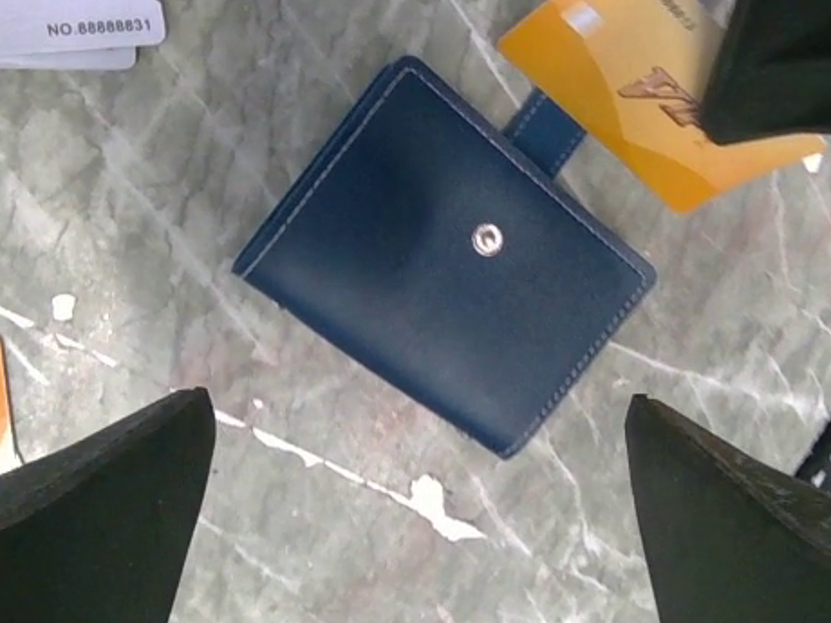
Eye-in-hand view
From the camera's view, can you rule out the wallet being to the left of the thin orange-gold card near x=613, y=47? no
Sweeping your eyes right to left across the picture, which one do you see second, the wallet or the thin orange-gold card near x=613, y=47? the wallet
